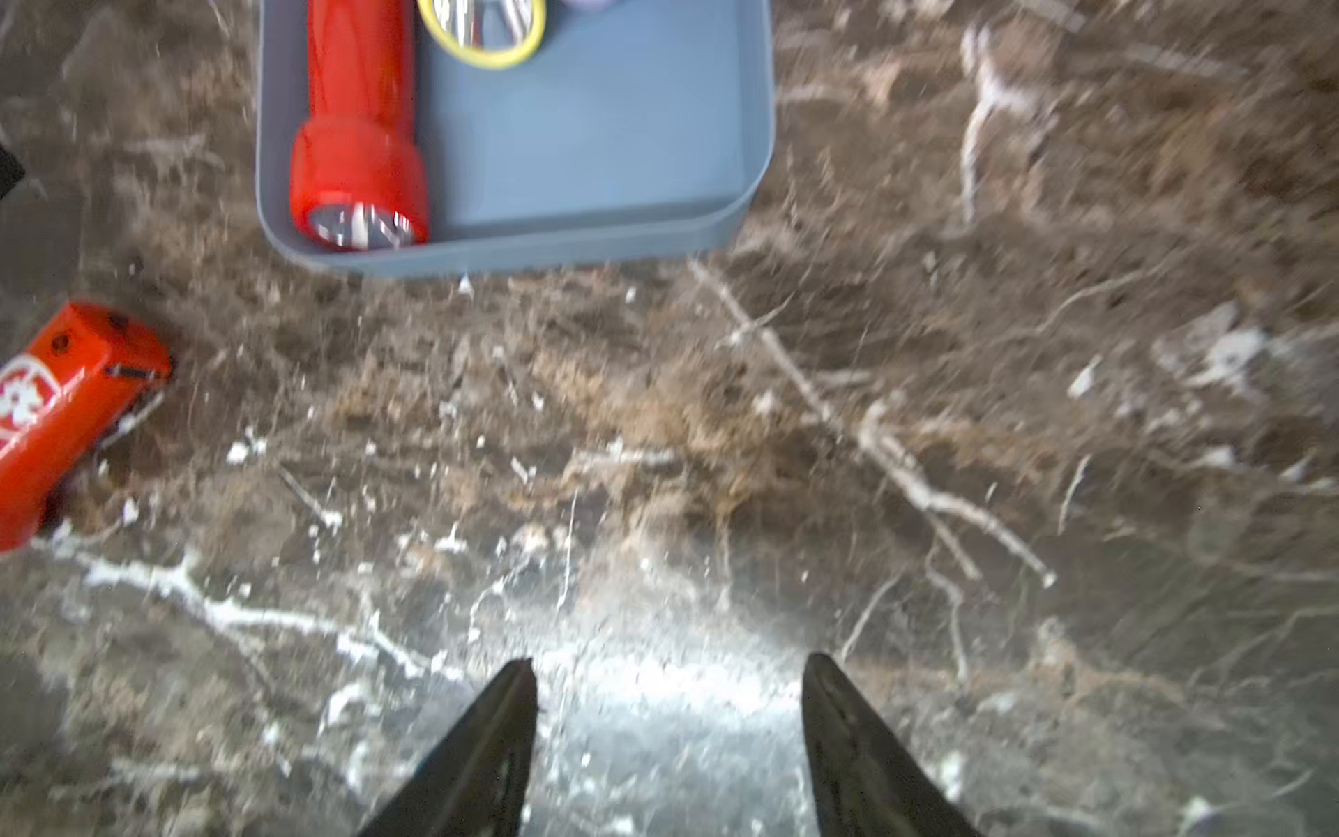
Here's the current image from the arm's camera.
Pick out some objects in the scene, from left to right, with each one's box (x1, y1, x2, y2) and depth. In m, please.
blue plastic bin: [257, 0, 776, 277], 0.195 m
red plastic object: [290, 0, 429, 243], 0.166 m

